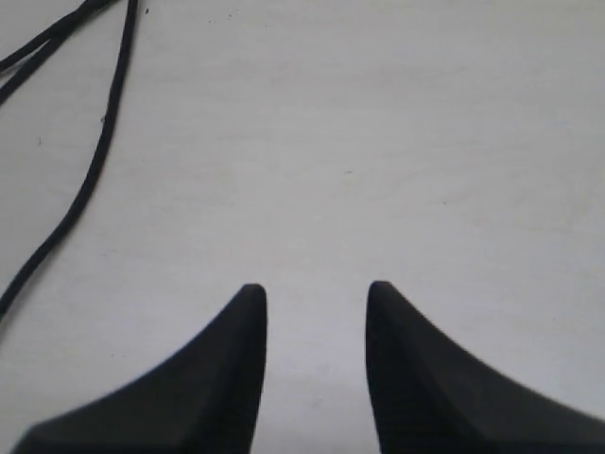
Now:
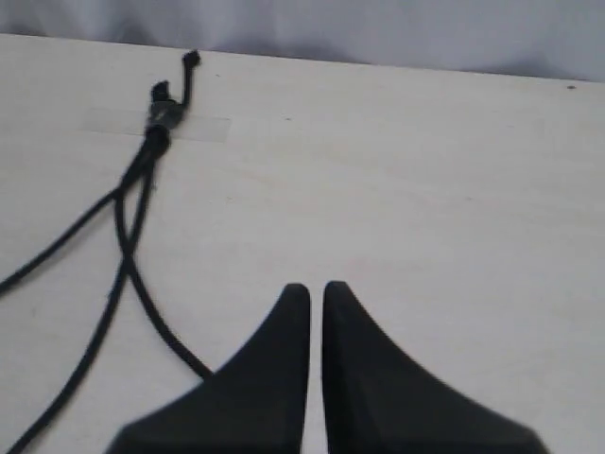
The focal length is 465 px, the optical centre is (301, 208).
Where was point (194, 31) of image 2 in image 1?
out of view
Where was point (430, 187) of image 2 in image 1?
out of view
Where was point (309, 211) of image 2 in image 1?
[323, 22]
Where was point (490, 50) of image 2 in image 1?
out of view
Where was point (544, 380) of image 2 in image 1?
[591, 172]
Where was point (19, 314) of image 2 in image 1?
[20, 143]
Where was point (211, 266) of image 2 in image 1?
[217, 85]
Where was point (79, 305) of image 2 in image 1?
[81, 131]
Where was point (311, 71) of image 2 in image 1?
out of view
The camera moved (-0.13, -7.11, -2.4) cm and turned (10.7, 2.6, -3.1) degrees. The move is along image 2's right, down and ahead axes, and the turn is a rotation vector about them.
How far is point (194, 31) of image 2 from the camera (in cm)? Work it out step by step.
Match in image 1: out of view, so can't triangulate
Estimated depth ~ 51.1 cm
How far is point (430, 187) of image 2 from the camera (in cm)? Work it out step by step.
Match in image 1: out of view, so can't triangulate
Estimated depth ~ 39.5 cm
